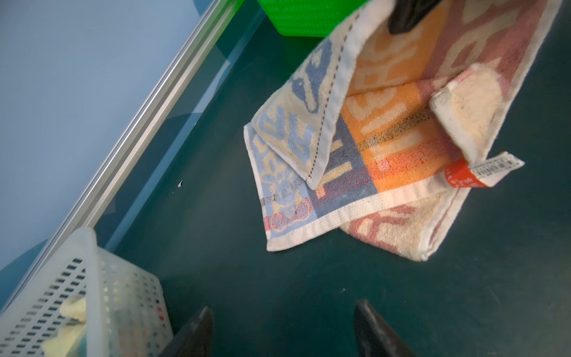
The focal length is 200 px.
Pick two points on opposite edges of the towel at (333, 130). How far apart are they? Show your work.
Physical size ≈ 27.4 cm
Edge pixels: (244, 130), (498, 130)
Size in the image = 498 - 244 = 254 px
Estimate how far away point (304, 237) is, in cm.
20.9
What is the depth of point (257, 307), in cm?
20.8
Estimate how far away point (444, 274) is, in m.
0.152
